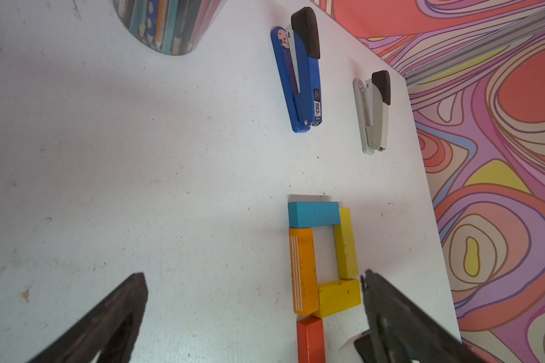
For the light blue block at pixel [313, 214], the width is 1.1 inches.
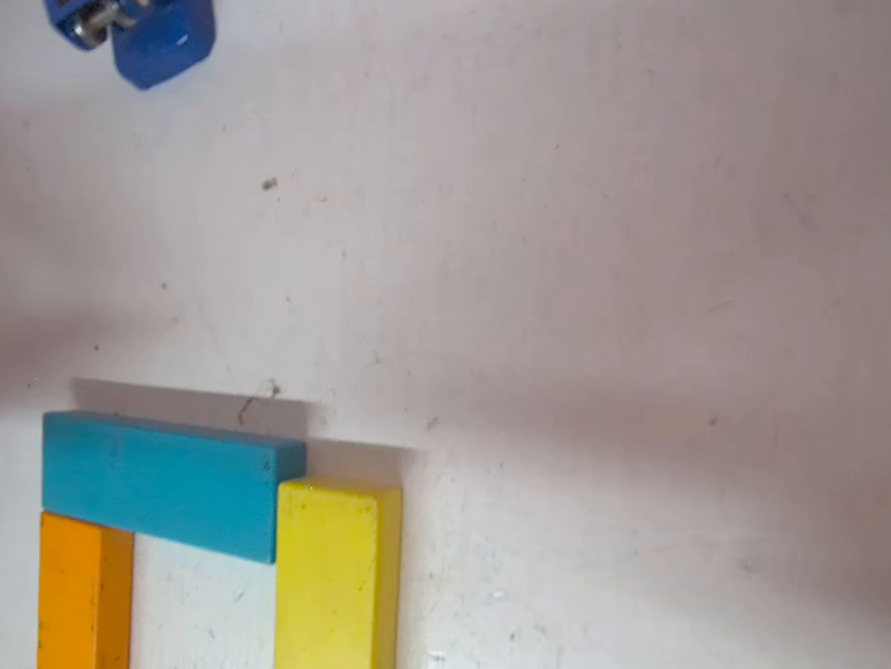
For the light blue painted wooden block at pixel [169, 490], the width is 1.2 inches.
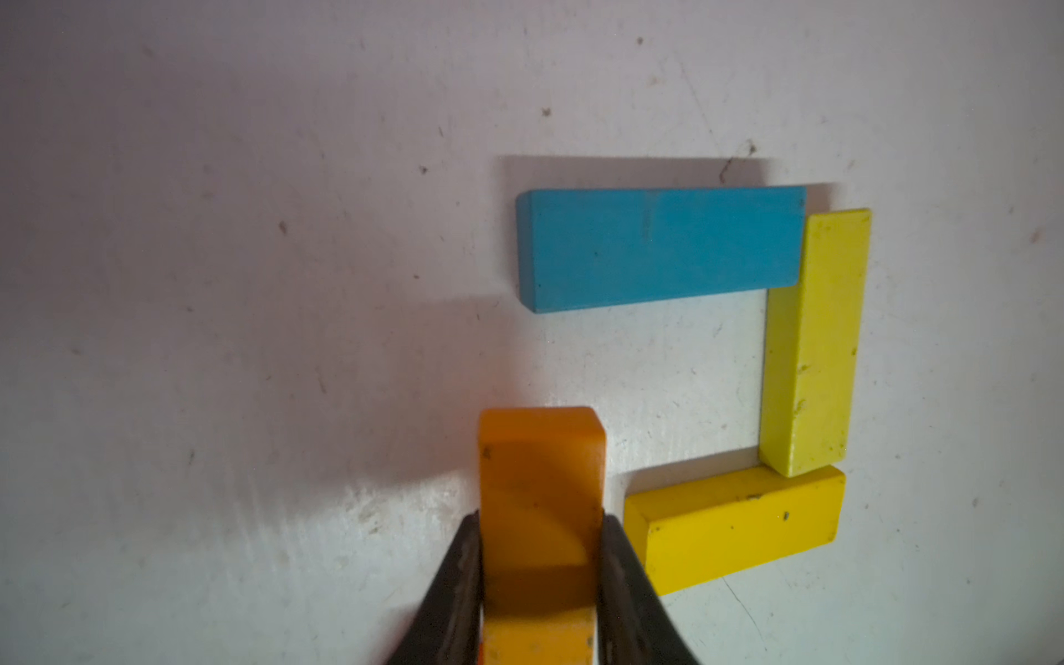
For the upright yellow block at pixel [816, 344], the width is 1.2 inches.
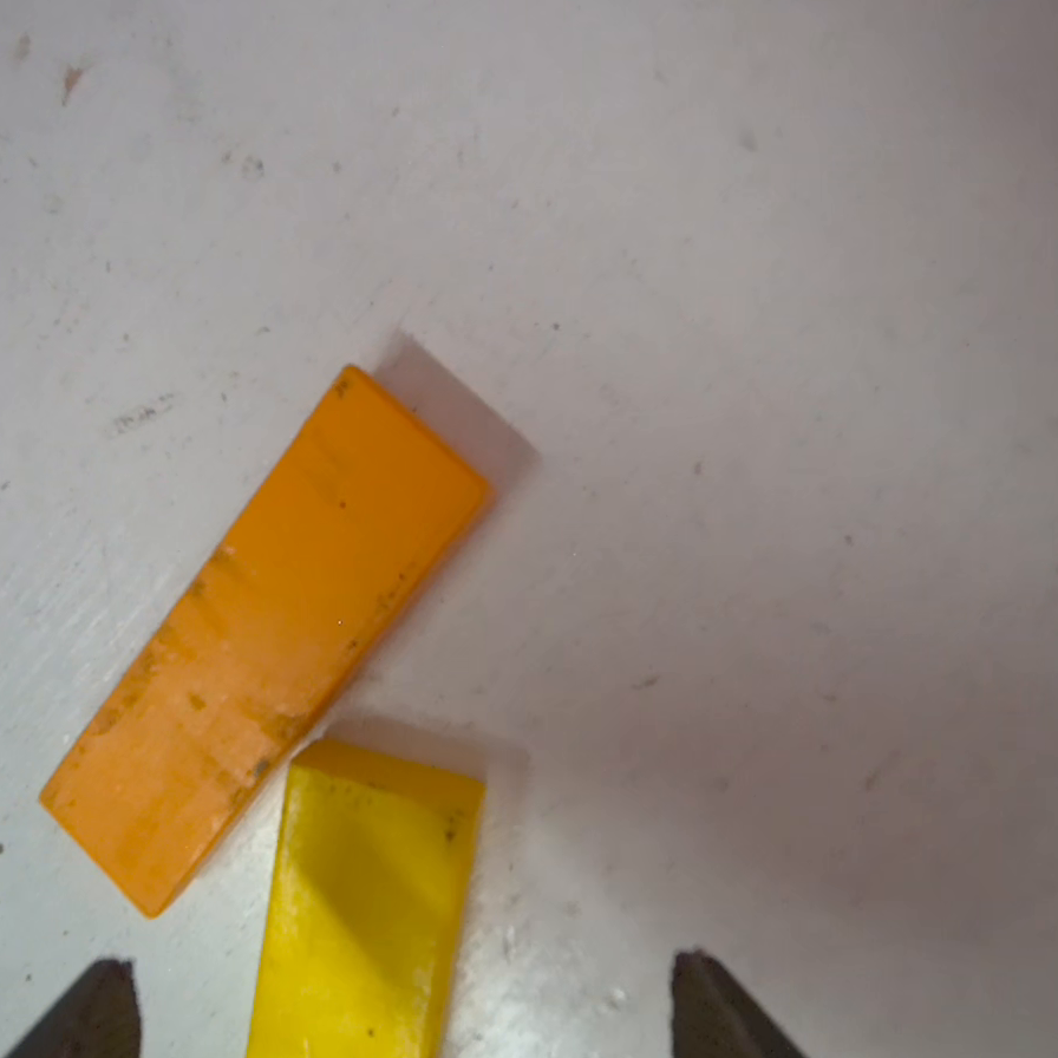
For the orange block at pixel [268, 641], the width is 1.1 inches.
